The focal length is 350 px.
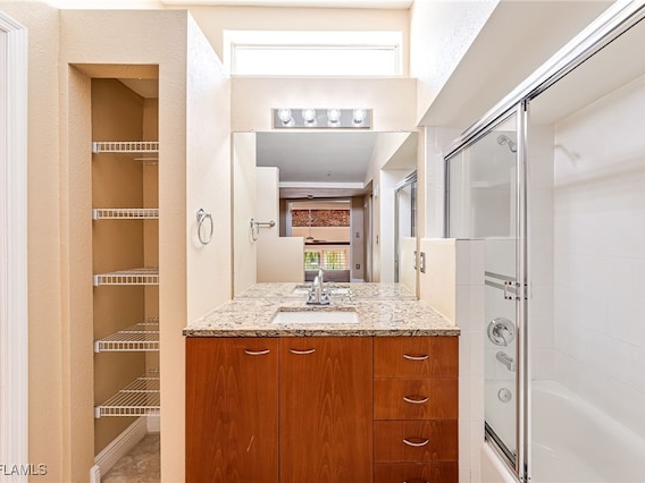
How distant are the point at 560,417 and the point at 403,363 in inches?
51.8

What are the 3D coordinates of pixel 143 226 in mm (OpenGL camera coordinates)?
(-1148, 98, -2280)

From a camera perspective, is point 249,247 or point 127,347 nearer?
point 127,347

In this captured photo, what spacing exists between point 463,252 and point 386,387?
2.33 feet

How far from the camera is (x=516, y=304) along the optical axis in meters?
1.40

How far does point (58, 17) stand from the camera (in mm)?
1600

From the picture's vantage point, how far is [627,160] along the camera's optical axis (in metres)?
1.77

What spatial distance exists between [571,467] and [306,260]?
1924 millimetres

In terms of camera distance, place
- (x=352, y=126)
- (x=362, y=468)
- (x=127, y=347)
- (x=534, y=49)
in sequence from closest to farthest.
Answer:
(x=534, y=49), (x=362, y=468), (x=127, y=347), (x=352, y=126)

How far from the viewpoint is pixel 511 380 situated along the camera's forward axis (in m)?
1.47

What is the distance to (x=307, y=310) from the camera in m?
2.03

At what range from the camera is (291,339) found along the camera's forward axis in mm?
1574

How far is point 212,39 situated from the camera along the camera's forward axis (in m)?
2.25

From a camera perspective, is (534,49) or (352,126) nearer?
(534,49)

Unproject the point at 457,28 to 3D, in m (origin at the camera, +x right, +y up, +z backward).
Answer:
(0.54, 0.86, -1.40)

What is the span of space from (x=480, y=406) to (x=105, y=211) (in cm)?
203

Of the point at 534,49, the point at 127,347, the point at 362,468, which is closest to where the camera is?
the point at 534,49

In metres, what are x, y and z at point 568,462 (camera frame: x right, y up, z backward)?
(1.39, -1.25, -1.94)

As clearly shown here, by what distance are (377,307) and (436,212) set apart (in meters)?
0.71

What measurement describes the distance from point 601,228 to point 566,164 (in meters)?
0.49

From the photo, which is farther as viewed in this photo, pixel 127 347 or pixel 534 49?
pixel 127 347

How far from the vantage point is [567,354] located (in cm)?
219

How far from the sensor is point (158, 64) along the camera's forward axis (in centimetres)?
161
